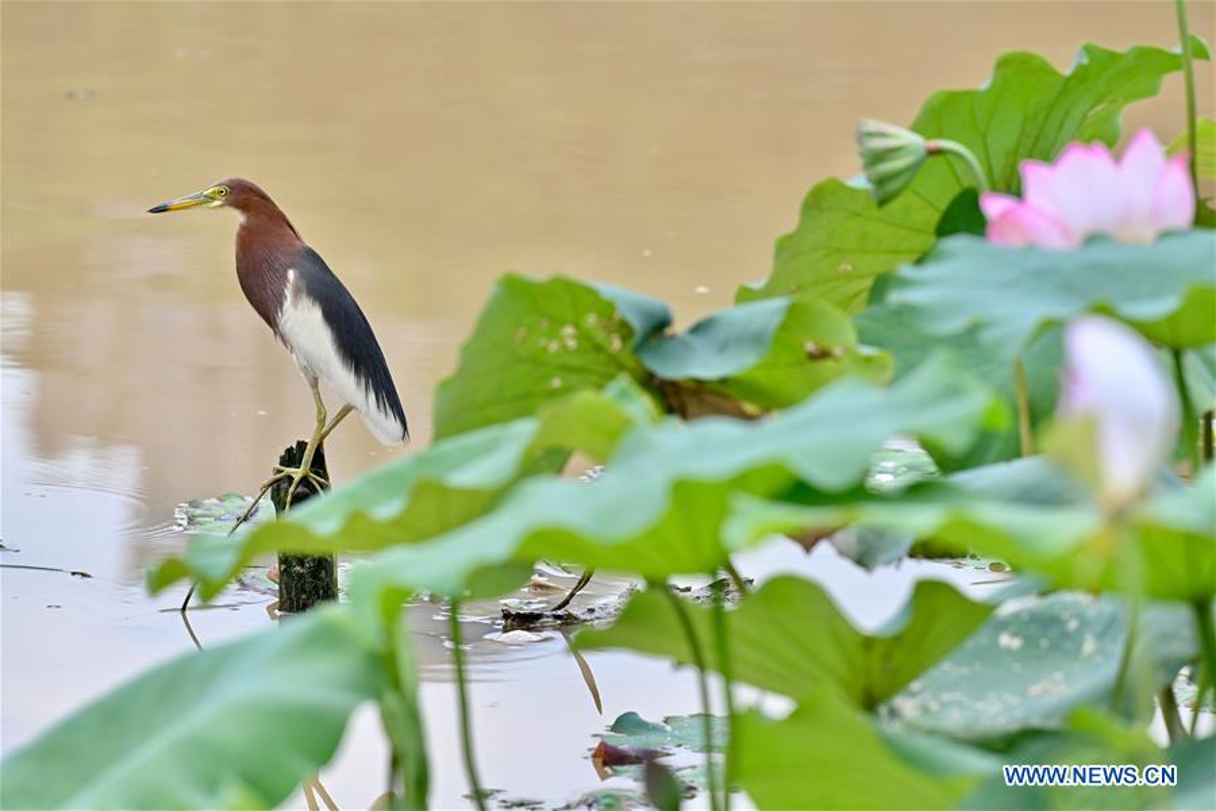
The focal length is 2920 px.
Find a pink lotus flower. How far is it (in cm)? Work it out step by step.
Location: (1093, 198)
Opposite edges: (985, 214), (1188, 181)
Apparent span = √((1188 − 985)² + (214 − 181)²) = 206 px
Physical span ≈ 18.0 cm
Distance from the camera = focal length × physical span / apparent span = 2920 × 18.0 / 206 = 255.1 cm
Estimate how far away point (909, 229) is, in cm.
315.1
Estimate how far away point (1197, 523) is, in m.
2.248
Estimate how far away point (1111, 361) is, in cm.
214.7
